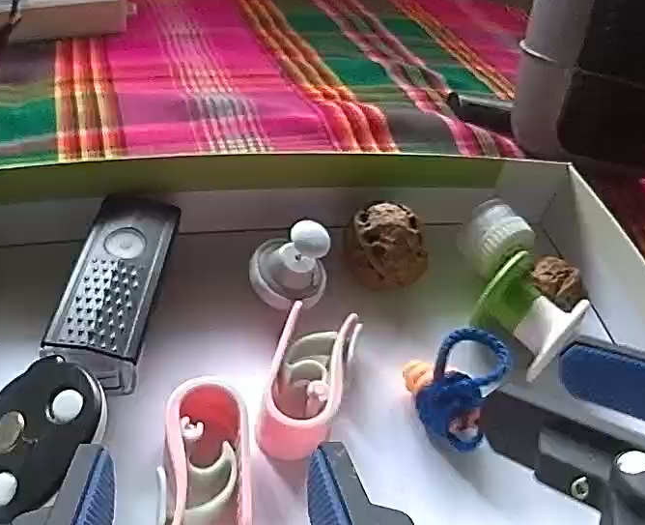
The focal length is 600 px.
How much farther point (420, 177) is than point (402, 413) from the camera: five centimetres.
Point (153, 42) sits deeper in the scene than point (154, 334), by fifteen centimetres.
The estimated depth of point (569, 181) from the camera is twenty-four centimetres.
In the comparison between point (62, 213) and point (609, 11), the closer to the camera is point (62, 213).
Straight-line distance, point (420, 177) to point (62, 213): thirteen centimetres.
